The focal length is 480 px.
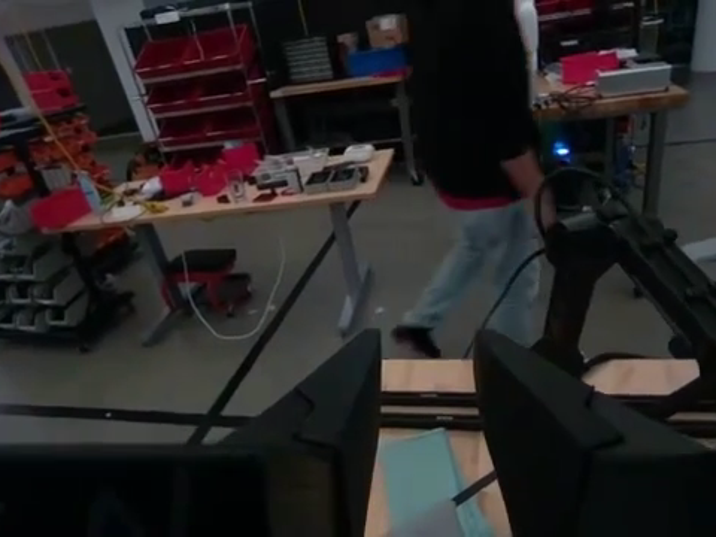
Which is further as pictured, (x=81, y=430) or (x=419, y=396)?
(x=81, y=430)

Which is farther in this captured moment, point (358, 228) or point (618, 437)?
point (358, 228)

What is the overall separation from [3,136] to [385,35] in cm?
347.1

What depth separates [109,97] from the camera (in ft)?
20.204

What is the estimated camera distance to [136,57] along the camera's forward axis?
5.527 m

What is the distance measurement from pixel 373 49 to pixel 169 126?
7.958ft

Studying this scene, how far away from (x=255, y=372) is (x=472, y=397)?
190.1cm

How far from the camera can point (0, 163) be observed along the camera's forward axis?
8.976ft

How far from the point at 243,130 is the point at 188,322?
108.83 inches

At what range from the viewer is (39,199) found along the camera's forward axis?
2.860 m

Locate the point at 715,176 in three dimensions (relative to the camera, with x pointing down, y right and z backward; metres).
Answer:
(-0.731, 2.841, -3.615)

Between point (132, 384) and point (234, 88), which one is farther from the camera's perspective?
point (234, 88)

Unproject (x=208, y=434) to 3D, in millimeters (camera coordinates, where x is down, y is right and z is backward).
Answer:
(760, -680, -2244)

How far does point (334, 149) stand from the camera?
3048mm

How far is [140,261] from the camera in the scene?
14.024 feet

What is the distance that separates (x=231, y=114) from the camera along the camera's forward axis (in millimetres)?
5244

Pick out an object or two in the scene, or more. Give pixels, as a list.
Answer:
- person (487, 149)

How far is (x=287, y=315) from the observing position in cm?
305.0
